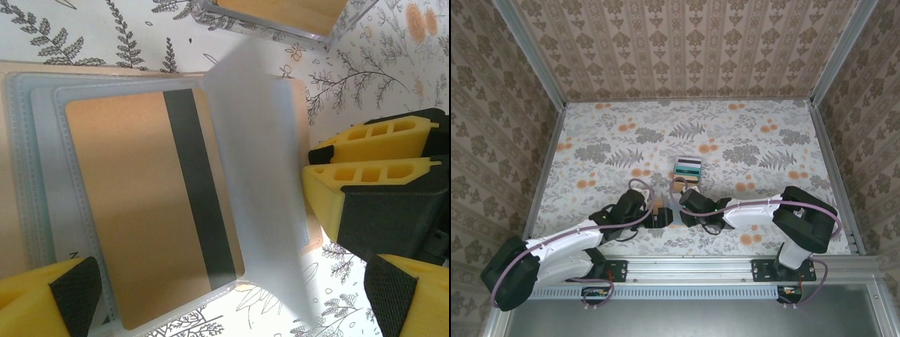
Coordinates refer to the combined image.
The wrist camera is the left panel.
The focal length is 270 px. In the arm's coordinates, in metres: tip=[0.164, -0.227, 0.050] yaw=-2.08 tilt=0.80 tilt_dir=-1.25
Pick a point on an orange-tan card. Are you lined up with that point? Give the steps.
Orange-tan card: pixel (119, 211)
Where the gripper would land if it went straight down: (196, 256)
Error right in the picture ≈ -0.031 m
Error up in the picture ≈ 0.021 m
Picture right, in the arm's axes = (cos(yaw), sin(yaw)) = (cos(-2.08), sin(-2.08)) = (-0.487, -0.873)
Picture up, in the arm's axes = (-sin(yaw), cos(yaw)) = (0.873, -0.487)
Move = error right × picture right + error up × picture up = -0.031 × (-0.487, -0.873) + 0.021 × (0.873, -0.487) = (0.033, 0.017) m
Target = tip + move = (0.164, -0.227) + (0.033, 0.017) = (0.197, -0.210) m
Distance to move = √(0.033² + 0.017²) = 0.037 m
Lined up (within 0.02 m)? 0.037 ≥ 0.02, so no
